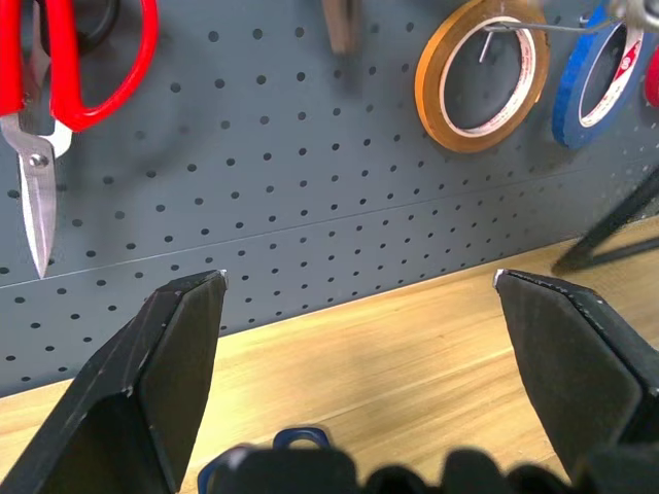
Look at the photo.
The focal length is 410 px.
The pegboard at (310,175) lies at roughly 287 millimetres from the camera.
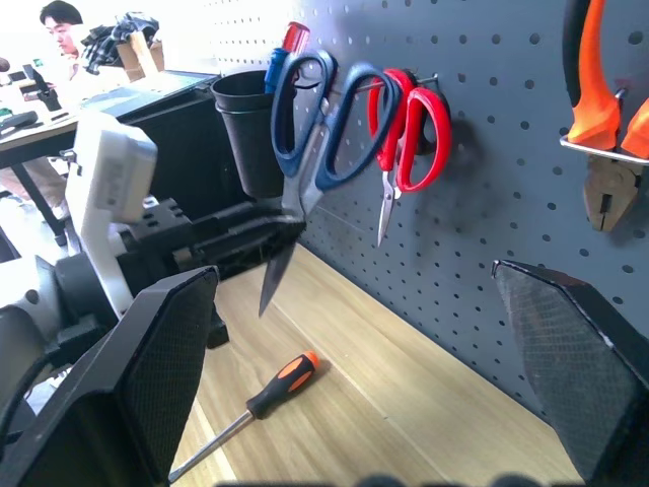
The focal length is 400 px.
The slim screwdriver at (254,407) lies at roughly 389 millimetres from the camera.
